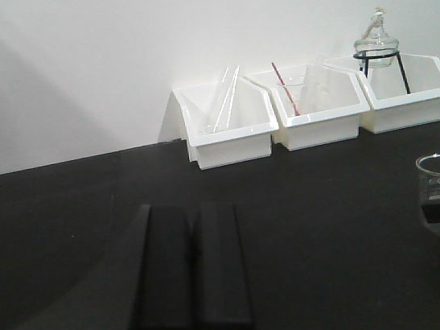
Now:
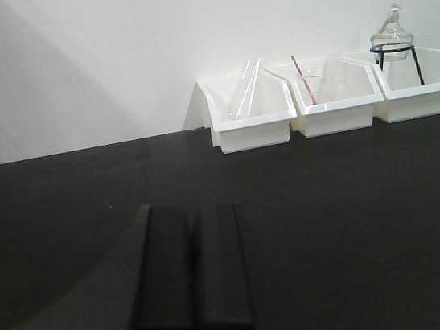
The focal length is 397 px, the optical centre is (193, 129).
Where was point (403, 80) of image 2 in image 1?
[389, 88]
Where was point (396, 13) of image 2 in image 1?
[381, 17]
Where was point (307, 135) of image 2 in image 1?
[290, 148]
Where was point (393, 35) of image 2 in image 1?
[378, 40]
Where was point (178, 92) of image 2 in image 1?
[152, 101]
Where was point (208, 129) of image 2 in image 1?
[184, 141]
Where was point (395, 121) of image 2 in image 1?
[381, 131]
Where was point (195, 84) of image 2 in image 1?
[171, 94]
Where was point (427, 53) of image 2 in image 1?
[413, 59]
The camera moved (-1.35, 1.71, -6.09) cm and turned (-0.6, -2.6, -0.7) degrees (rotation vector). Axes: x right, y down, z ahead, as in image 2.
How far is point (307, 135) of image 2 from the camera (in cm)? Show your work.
Same point in image 1: (290, 148)
Lens distortion: small
Without the rotation = (290, 148) rotated by (0.6, 2.6, 0.7) degrees = (309, 145)
Parallax in y = 145 − 135 = 10 px
Pixels from centre = 145 − 129 = 16 px
Depth = (focal length × move down − pixels from centre × move ahead) / parallax = (397 × 1.71 − 16 × (-6.09)) / 10 = (678.87 − (-97.44)) / 10 = 776.31 / 10 = 77.6 cm
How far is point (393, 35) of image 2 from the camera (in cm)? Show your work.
Same point in image 1: (378, 40)
Lens distortion: small
Without the rotation = (378, 40) rotated by (0.6, 2.6, 0.7) degrees = (402, 36)
Parallax in x = 402 − 393 = 9 px, too small to triangulate
Depth by eye ≈ 80.0 cm
